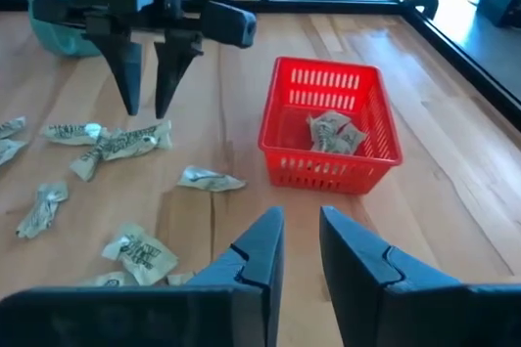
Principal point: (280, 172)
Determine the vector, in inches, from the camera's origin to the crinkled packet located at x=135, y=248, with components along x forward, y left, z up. (9.2, 4.1, -2.3)
